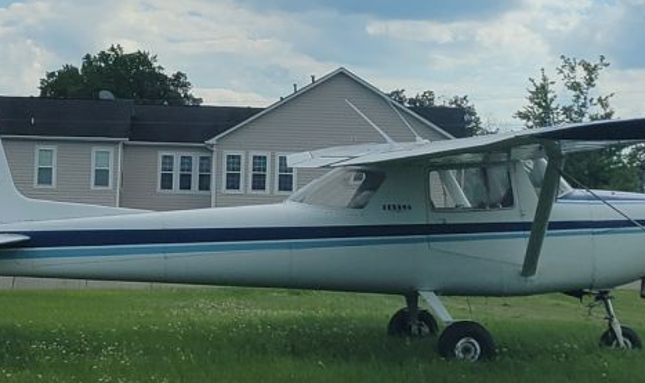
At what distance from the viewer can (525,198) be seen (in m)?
10.8

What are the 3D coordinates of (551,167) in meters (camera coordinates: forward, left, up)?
(9.74, -2.40, 0.24)

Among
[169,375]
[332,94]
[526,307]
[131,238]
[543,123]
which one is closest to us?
[169,375]

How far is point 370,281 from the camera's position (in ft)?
34.8

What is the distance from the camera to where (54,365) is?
9.04 meters

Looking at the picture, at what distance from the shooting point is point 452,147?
973 centimetres

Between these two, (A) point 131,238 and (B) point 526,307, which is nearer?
(A) point 131,238

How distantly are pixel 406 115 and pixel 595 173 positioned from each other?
937 centimetres

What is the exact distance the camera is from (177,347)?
10.4 m

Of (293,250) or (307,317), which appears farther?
(307,317)

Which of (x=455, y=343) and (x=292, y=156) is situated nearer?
(x=455, y=343)

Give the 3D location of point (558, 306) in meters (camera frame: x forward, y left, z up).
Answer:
(21.02, -5.35, -2.60)

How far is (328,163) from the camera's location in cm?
1062

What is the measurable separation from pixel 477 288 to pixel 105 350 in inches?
167

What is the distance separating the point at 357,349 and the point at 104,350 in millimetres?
2882

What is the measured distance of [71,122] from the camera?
3839 centimetres

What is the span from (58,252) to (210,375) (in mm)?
2499

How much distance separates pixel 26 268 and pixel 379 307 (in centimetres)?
866

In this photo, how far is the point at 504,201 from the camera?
35.4ft

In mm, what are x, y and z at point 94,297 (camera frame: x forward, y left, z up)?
(18288, 4541, -2118)

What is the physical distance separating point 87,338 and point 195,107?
3039 centimetres

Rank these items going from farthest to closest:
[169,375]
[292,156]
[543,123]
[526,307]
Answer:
[543,123] → [526,307] → [292,156] → [169,375]

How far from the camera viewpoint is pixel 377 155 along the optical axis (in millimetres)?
10492
